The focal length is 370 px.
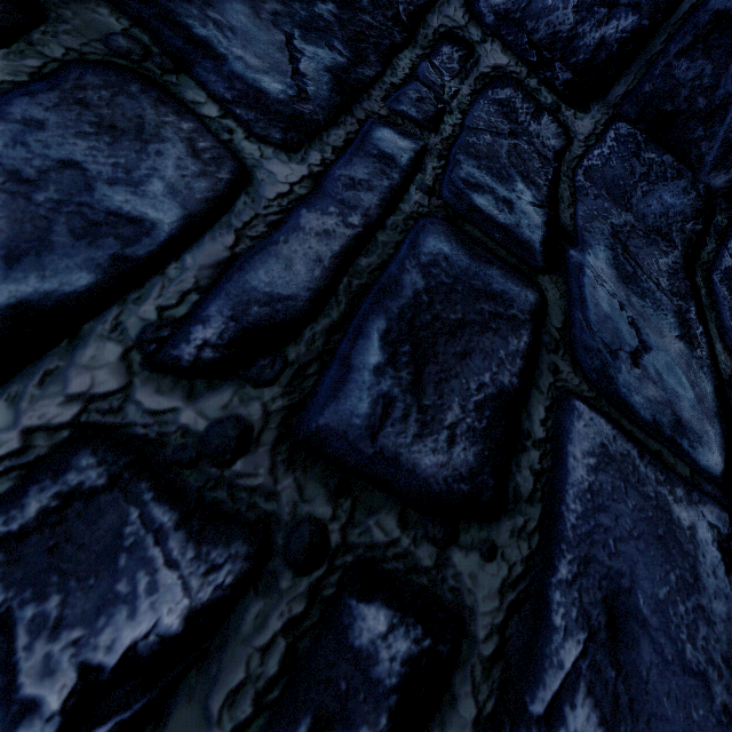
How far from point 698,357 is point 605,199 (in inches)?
23.4

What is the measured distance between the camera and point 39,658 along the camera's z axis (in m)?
0.33

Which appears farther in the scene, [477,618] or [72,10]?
[72,10]

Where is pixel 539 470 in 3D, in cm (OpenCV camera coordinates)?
(31, 19, 65)

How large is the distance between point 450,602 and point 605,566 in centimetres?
32

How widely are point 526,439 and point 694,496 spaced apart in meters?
0.46

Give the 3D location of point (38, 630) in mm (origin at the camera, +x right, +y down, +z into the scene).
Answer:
(-304, 246, 339)

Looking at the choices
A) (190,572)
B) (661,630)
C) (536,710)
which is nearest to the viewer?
(190,572)

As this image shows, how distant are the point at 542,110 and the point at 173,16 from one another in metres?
1.12

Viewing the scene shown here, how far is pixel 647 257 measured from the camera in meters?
1.19

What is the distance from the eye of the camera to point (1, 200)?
1.57 feet

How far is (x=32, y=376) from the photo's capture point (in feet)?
1.36

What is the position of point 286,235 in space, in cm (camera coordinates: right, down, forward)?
(-14, -23, 64)

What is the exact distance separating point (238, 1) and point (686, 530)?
1536 mm

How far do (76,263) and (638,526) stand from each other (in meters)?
1.02

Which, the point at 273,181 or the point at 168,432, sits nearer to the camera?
the point at 168,432

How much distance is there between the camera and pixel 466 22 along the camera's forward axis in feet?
3.94

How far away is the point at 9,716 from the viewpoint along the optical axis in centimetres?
31

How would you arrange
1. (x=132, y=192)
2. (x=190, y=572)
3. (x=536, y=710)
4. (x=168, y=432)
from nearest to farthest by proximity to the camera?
(x=190, y=572) → (x=168, y=432) → (x=536, y=710) → (x=132, y=192)

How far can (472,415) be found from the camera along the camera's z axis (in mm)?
644

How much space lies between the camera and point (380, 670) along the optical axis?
434 millimetres

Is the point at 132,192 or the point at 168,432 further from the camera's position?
the point at 132,192

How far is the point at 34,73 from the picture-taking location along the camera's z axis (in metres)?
0.57
